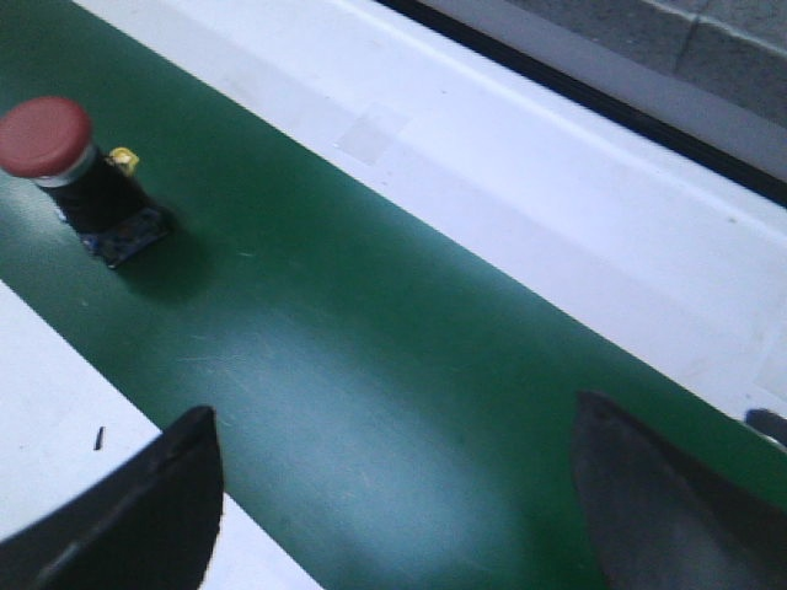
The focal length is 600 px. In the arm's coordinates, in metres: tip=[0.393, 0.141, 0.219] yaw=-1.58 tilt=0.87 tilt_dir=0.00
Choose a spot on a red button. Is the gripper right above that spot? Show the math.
Red button: pixel (44, 132)
Going straight down, the gripper lands at: (412, 531)
Error right in the image: about -0.136 m
Error up in the image: about 0.138 m
Image right, in the arm's axes = (cos(yaw), sin(yaw)) = (cos(-1.58), sin(-1.58)) = (-0.009, -1.000)
Image up, in the arm's axes = (-sin(yaw), cos(yaw)) = (1.000, -0.009)
Move = error right * image right + error up * image up = -0.136 * (-0.009, -1.000) + 0.138 * (1.000, -0.009) = (0.139, 0.135) m
New position = tip + move = (0.393, 0.141) + (0.139, 0.135) = (0.532, 0.276) m
Length of the move = sqrt(0.139^2 + 0.135^2) = 0.194 m
Lined up (within 0.02 m)? 0.194 >= 0.02, so no
